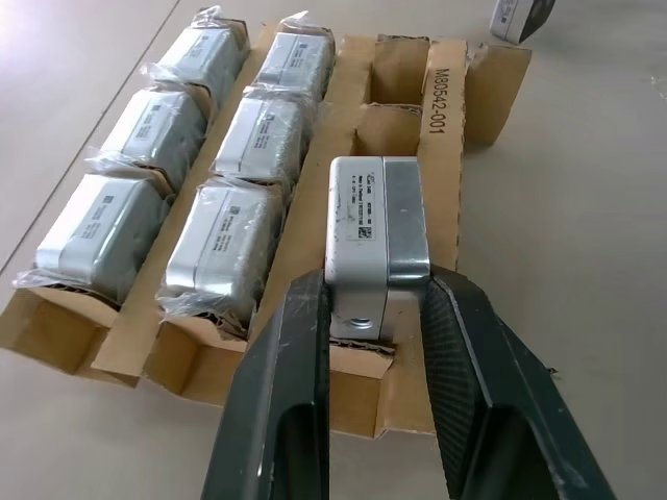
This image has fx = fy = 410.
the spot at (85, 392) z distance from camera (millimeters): 150
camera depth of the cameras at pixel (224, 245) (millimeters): 124
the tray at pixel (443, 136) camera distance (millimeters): 164
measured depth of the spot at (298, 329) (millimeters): 71
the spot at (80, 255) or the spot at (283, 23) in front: spot at (80, 255)
